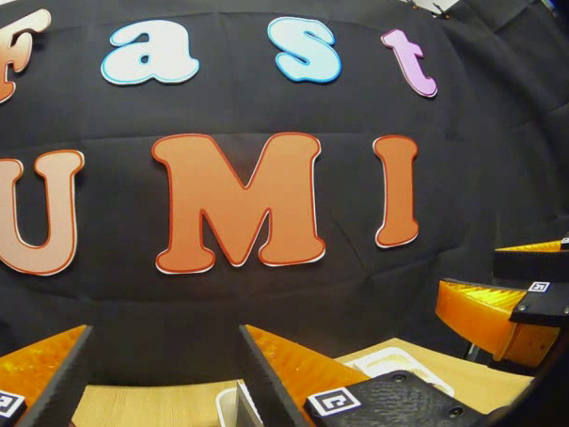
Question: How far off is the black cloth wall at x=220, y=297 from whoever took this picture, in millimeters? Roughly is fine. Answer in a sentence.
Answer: The black cloth wall at x=220, y=297 lies at roughly 631 millimetres from the camera.

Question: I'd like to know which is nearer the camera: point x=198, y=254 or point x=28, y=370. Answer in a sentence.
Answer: When point x=198, y=254 and point x=28, y=370 are compared by distance to the camera, the closer is point x=28, y=370.

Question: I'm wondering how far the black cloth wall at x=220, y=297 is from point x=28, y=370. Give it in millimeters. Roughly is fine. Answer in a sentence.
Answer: The estimated distance from the black cloth wall at x=220, y=297 to point x=28, y=370 is 583 millimetres.

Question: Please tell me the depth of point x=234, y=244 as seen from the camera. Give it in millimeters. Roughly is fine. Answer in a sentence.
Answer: From where the picture was taken, point x=234, y=244 is about 625 millimetres away.

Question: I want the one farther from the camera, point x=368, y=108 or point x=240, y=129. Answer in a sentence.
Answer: Depth comparison of point x=368, y=108 and point x=240, y=129: the farther is point x=368, y=108.

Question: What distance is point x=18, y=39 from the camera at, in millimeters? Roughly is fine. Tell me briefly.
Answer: The distance between the lens and point x=18, y=39 is 438 millimetres.

